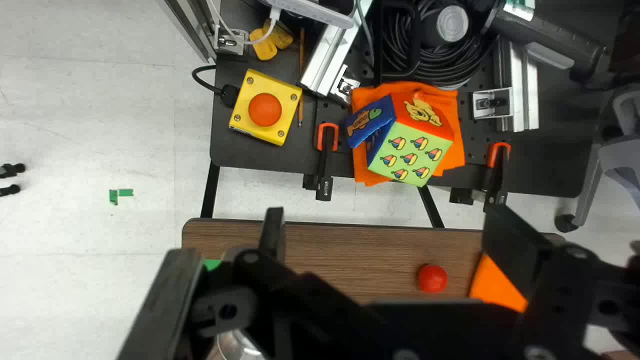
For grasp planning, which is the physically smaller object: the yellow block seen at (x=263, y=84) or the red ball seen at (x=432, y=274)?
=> red ball
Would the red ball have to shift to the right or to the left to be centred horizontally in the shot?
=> left
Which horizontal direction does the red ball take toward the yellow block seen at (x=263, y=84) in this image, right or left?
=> left
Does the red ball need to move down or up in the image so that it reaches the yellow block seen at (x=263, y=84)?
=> up
